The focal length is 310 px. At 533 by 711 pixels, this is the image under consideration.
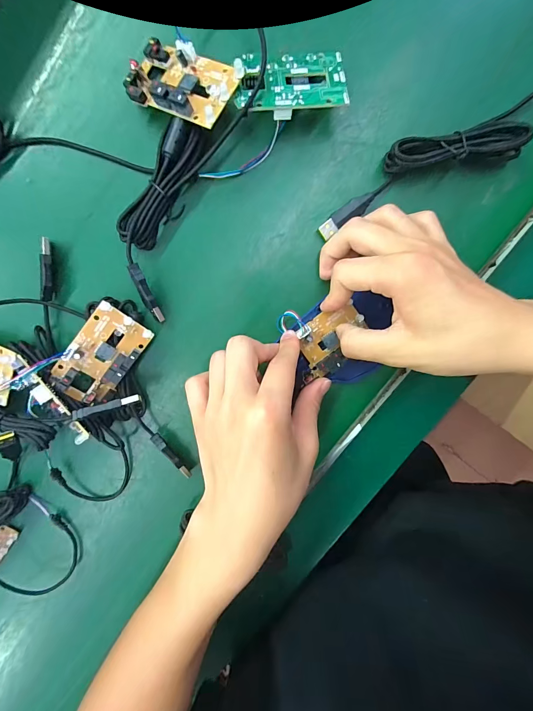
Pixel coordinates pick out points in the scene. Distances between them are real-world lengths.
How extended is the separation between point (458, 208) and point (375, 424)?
192mm

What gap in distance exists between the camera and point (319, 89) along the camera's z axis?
21.5cm

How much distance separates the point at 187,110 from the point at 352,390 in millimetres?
241

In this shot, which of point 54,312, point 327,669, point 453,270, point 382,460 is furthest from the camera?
point 382,460

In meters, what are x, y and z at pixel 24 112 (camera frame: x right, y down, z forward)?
(-0.178, -0.179, 0.231)

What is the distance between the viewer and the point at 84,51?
8.89 inches

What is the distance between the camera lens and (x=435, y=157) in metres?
0.225

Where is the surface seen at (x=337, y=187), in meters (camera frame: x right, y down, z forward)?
(0.057, -0.134, 0.251)

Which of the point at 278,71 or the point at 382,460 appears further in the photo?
the point at 382,460

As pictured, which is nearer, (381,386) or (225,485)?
(225,485)

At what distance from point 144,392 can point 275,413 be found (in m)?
0.136

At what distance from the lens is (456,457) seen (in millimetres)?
1108

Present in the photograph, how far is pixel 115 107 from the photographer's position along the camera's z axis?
0.235 meters

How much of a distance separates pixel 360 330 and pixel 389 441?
12.1 cm

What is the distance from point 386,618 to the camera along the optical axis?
21.9 cm

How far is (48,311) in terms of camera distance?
25.3 centimetres

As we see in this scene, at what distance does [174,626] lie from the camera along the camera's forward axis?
0.207 m

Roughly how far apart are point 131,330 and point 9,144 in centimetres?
16.2

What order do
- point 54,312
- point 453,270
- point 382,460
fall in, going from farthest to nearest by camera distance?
point 382,460 > point 54,312 > point 453,270

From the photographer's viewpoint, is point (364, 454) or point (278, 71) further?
point (364, 454)

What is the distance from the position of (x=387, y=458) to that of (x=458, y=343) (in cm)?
13.9

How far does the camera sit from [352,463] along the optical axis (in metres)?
0.286

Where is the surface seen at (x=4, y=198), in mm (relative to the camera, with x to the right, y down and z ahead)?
(-202, -121, 242)
